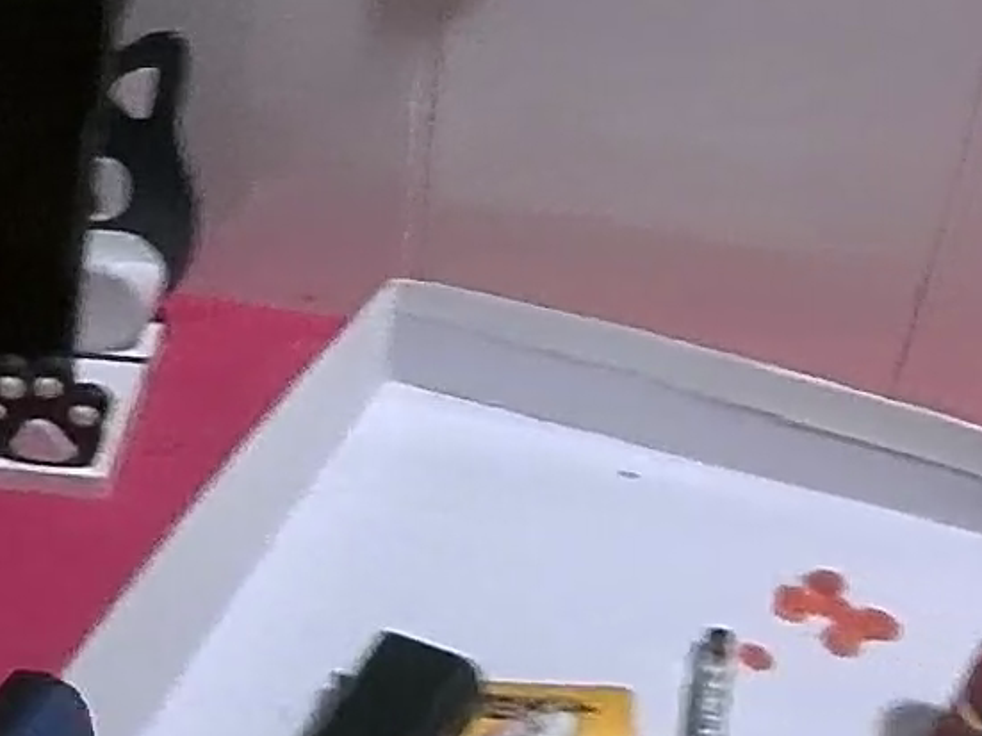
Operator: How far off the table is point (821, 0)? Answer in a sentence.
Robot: Its height is 0.151m.
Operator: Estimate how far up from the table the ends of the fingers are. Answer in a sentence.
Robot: The tips are 0.129m up.
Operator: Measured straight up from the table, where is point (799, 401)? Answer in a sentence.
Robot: It's 0.028m up.
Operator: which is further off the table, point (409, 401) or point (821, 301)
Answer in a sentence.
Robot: It's point (821, 301).
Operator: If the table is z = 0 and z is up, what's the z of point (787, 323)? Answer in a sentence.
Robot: Its height is 0.026m.
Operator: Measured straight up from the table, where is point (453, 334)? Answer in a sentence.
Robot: It's 0.023m up.
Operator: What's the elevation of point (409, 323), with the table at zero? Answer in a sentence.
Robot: Its height is 0.023m.
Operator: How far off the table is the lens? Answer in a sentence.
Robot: It's 0.232m up.
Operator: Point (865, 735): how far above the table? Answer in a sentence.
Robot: Its height is 0.000m.
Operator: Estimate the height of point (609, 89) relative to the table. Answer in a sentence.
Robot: Its height is 0.106m.
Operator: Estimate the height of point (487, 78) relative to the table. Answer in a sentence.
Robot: It's 0.103m up.
